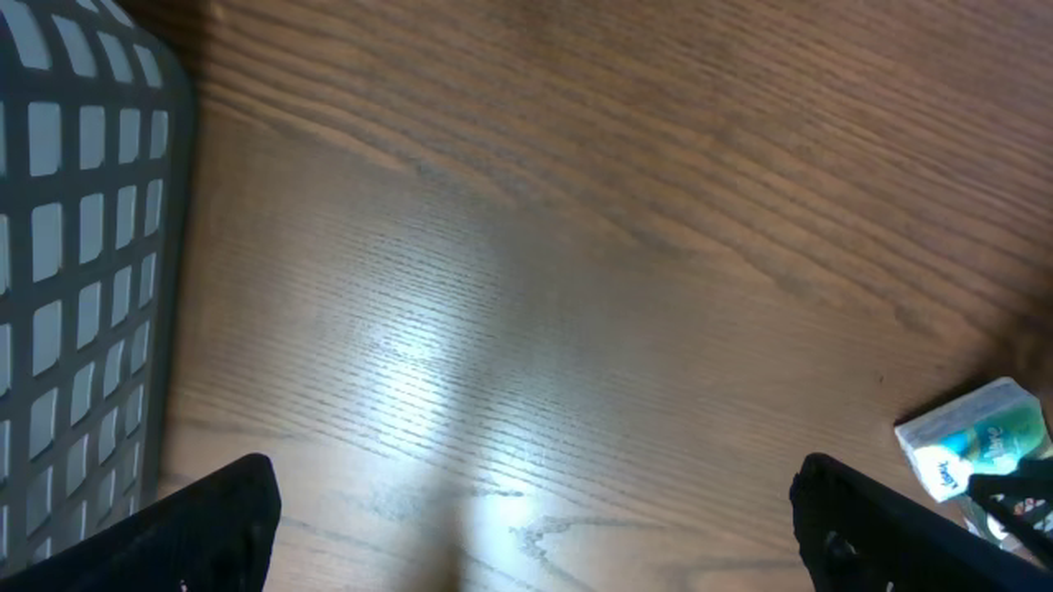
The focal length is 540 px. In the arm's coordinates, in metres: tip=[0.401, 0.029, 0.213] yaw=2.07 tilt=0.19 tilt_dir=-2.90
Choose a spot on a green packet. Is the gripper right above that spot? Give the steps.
Green packet: at (981, 433)
Where the gripper would land: (508, 254)
Offset right in the image ≈ 0.291 m
Offset up in the image ≈ -0.105 m
Image right, in the arm's axes = (cos(yaw), sin(yaw)) = (cos(2.07), sin(2.07)) = (-0.479, 0.878)
Image up, in the arm's axes = (-sin(yaw), cos(yaw)) = (-0.878, -0.479)
Move = offset right · image right + offset up · image up = 0.291 · (-0.479, 0.878) + (-0.105) · (-0.878, -0.479) = (-0.047, 0.306) m
Goal = tip + move = (0.401, 0.029) + (-0.047, 0.306) = (0.354, 0.335) m
Length of the move = √((-0.047)² + 0.306²) = 0.310 m
Lined up (within 0.02 m)? 0.310 ≥ 0.02, so no
